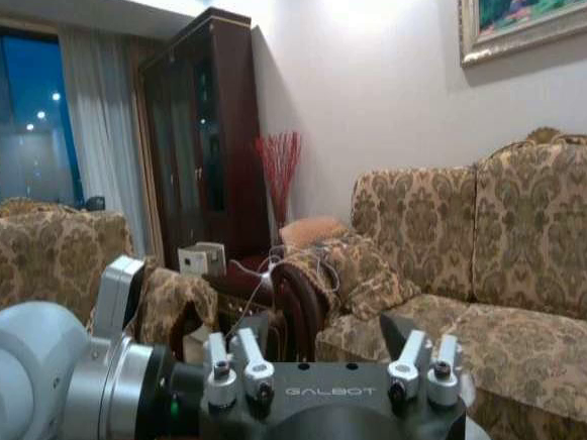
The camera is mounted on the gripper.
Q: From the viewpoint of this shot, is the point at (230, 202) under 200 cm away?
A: nope
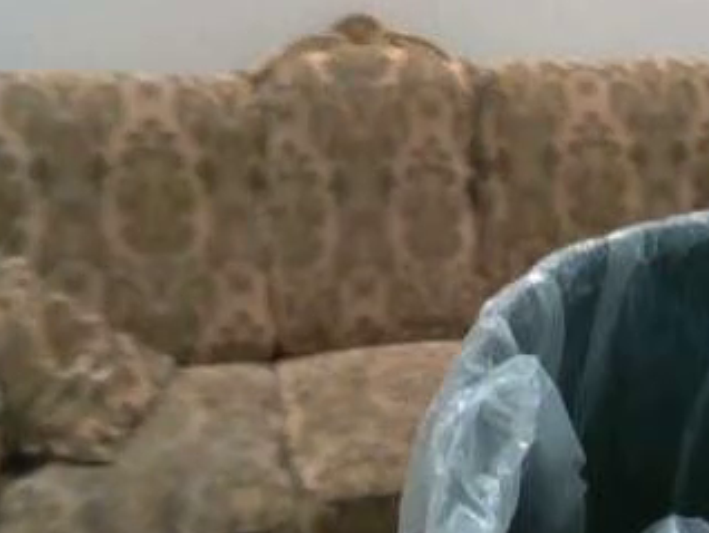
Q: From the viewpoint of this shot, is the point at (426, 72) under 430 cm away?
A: yep
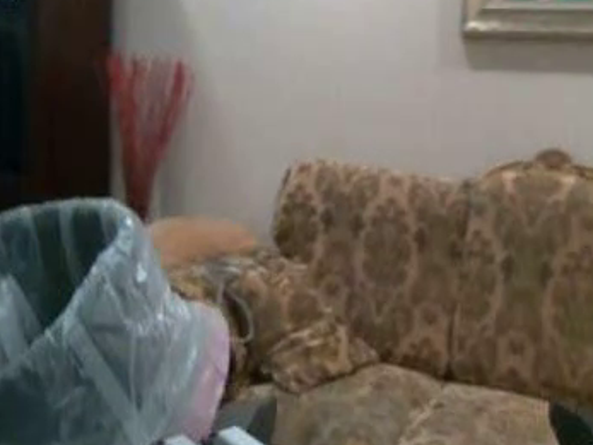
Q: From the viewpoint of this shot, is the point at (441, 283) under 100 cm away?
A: nope
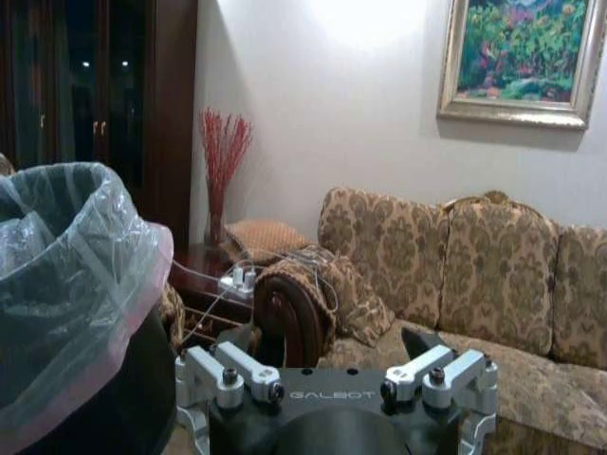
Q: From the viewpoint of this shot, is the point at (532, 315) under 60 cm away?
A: nope
